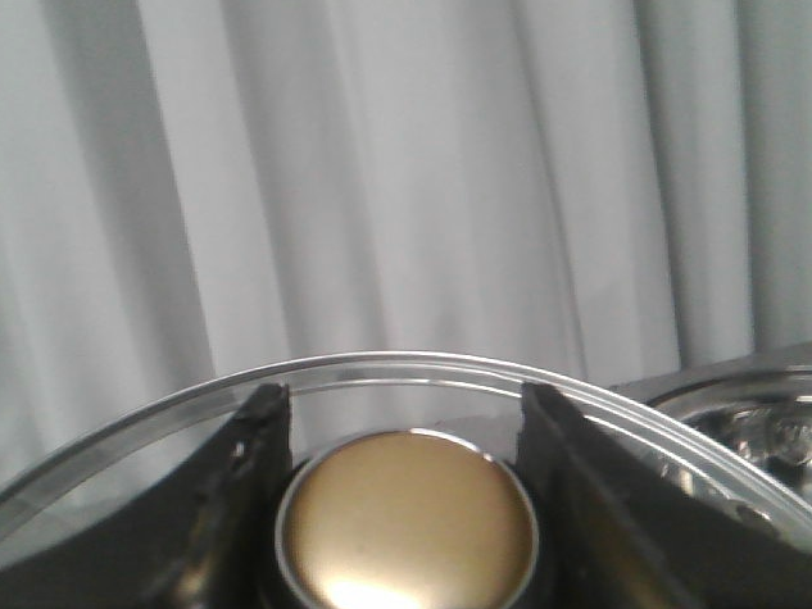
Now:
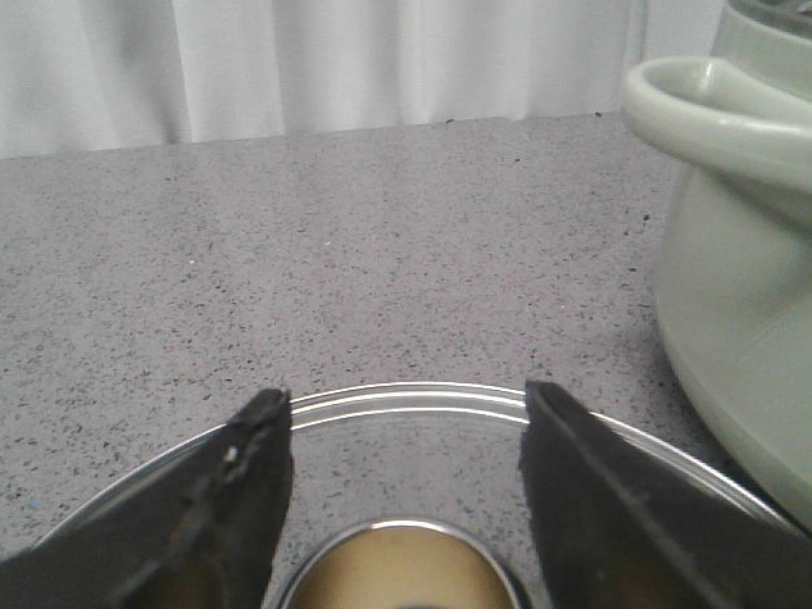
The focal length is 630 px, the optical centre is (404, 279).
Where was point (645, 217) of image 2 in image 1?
hidden
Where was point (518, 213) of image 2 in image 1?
hidden
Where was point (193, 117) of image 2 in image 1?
hidden
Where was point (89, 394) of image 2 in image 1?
out of view
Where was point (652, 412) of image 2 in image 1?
out of view
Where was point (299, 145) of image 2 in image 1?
hidden
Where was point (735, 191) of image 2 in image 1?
out of view
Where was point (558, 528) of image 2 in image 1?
on the gripper
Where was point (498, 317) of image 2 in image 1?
out of view
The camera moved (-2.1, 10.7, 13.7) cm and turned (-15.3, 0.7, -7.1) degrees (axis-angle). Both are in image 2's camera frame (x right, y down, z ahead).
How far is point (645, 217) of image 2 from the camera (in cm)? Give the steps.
Same point in image 1: hidden, so can't triangulate
Depth by eye ≈ 37.4 cm
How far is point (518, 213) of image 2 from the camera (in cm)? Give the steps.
Same point in image 1: hidden, so can't triangulate
Depth by eye ≈ 38.7 cm
